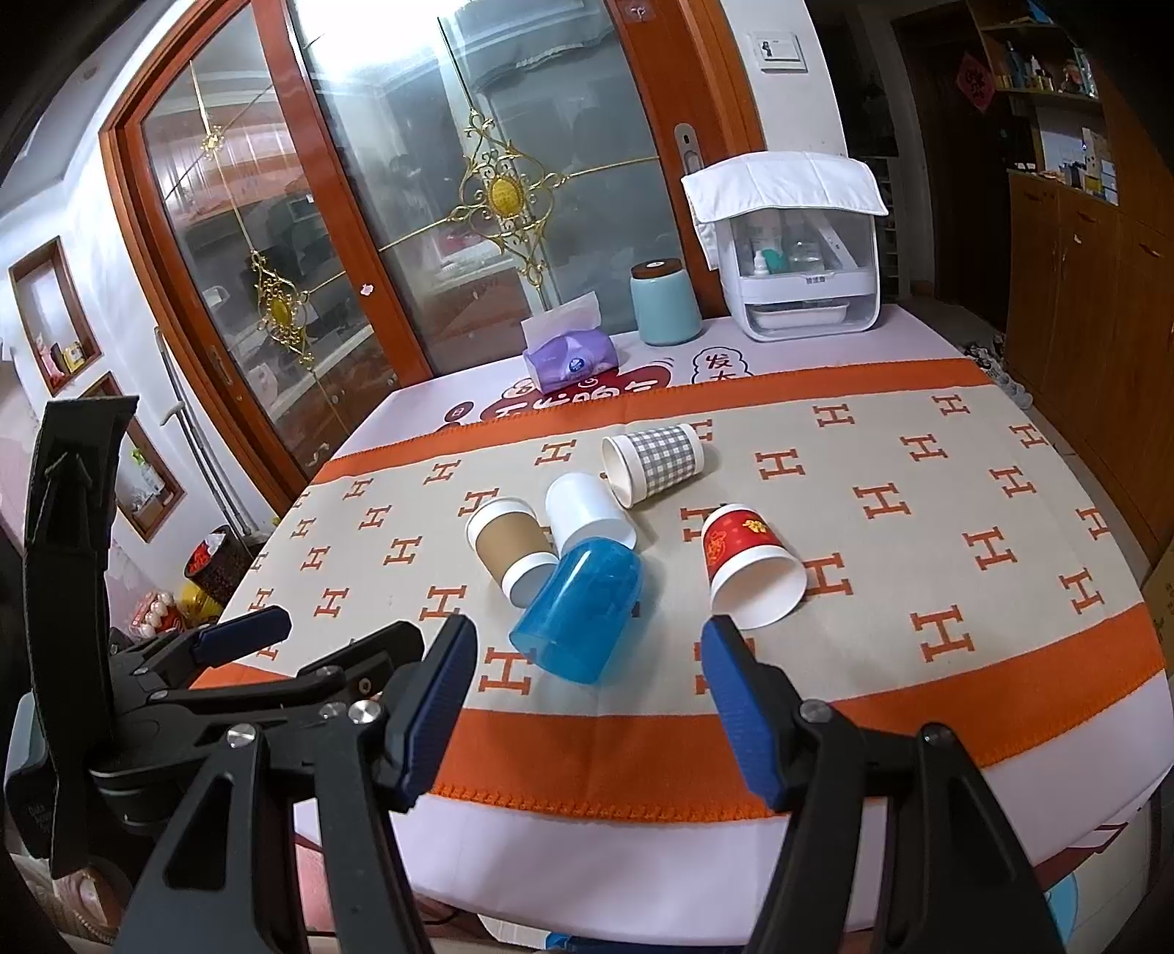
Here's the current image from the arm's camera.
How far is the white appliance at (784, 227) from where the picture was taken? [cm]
The depth is 53.5cm.
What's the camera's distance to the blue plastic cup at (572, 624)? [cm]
30.5cm or so.
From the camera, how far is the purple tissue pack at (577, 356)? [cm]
I'd estimate 68.5cm.
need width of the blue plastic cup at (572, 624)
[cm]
Looks like 6.6cm.
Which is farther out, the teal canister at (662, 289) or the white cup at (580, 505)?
That's the teal canister.
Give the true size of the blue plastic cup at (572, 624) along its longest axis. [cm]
That's around 11.0cm.
